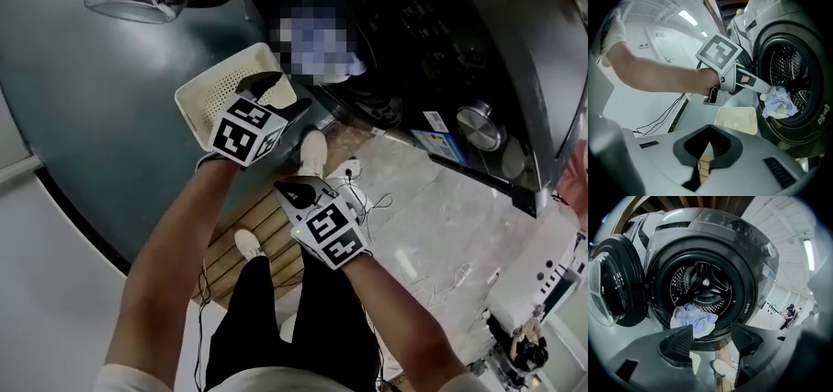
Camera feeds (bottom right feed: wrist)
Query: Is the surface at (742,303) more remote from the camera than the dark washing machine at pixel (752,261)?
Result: Yes.
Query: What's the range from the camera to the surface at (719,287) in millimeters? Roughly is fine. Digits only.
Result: 635
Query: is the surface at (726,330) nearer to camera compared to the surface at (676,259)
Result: No.
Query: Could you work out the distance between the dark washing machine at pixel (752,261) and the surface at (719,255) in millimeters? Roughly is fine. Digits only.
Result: 110
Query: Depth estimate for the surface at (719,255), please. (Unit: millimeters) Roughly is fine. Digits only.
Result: 152
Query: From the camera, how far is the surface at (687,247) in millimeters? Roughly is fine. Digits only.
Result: 140
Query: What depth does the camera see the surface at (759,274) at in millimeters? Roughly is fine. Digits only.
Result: 164
